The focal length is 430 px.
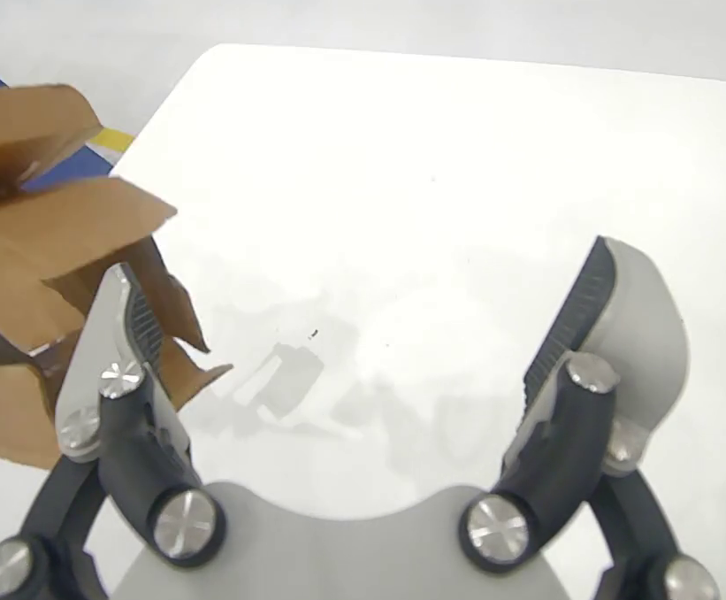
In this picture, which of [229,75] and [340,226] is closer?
[340,226]

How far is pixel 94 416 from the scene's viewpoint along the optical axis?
8.4cm

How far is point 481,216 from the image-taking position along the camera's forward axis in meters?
0.42

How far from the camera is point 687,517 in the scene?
0.997 feet

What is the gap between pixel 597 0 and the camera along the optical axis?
129.1cm

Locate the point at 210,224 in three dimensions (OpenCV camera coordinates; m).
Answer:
(-0.189, -0.099, 0.532)

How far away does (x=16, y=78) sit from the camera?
2.56 meters

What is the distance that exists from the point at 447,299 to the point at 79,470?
35.2cm

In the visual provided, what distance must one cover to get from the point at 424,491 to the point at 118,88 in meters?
2.54

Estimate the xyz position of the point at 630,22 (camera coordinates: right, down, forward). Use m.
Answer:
(0.850, -0.863, 1.225)

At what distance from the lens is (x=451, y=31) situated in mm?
1448

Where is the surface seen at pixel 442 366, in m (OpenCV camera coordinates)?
(0.075, 0.055, 0.386)

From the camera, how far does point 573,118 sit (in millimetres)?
431

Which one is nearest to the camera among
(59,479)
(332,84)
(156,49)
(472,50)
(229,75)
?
(59,479)

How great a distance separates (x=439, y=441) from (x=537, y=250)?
190mm

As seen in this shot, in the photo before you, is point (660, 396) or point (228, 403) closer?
point (660, 396)

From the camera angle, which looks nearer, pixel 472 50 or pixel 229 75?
pixel 229 75

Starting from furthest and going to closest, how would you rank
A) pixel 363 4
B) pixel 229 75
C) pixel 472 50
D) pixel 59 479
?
1. pixel 363 4
2. pixel 472 50
3. pixel 229 75
4. pixel 59 479

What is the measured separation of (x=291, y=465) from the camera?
395 millimetres

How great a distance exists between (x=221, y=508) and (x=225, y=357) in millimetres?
407

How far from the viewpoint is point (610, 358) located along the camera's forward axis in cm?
8.6

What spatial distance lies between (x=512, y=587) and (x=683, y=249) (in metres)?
0.40

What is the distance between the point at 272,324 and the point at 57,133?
1.046 ft
